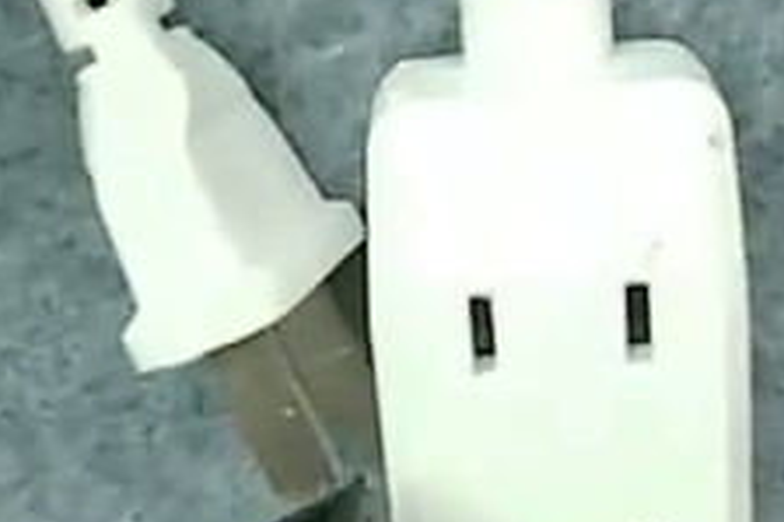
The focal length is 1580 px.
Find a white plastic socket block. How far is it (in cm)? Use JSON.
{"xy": [547, 166], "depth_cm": 11.7}
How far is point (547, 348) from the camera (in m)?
0.121
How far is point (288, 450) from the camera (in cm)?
12.7
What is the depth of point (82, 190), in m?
0.139
